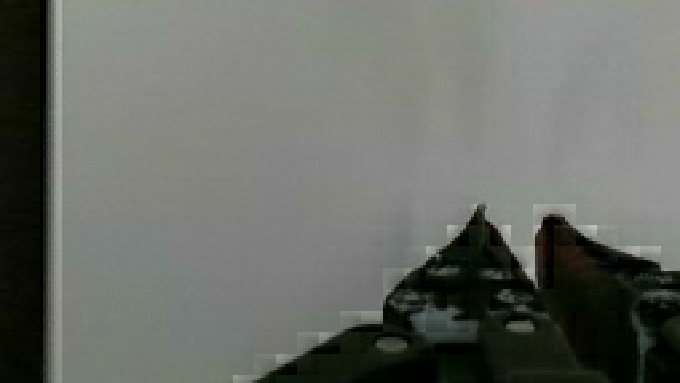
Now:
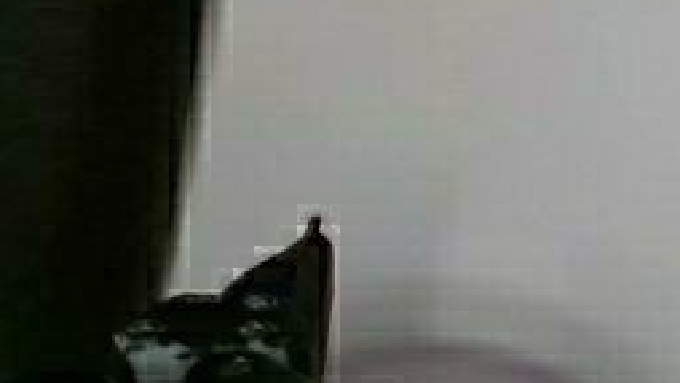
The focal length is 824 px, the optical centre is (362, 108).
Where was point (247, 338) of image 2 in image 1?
on the gripper
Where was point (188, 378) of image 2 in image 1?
on the gripper
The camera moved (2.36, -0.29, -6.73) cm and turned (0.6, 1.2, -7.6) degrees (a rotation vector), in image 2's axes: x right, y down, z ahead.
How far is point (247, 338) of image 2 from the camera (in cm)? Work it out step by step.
Same point in image 1: it moves with the camera, so can't triangulate
Depth by eye ≈ 11.0 cm
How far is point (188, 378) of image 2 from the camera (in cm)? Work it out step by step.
Same point in image 1: it moves with the camera, so can't triangulate
Depth by eye ≈ 10.0 cm
